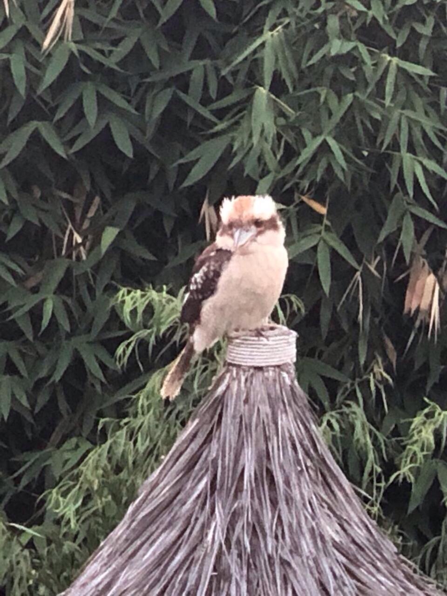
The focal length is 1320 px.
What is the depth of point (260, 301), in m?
2.01
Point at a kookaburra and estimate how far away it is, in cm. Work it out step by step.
Location: (232, 279)
Endpoints: (172, 397), (272, 199)
Span in pixels = √((272 − 172)² + (397 − 199)²) = 222 px
Real span ≈ 34.0 cm
Depth = focal length × real span ÷ span in pixels = 1320 × 34.0 ÷ 222 = 202.2 cm
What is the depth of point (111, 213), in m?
2.53
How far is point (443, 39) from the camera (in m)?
2.42
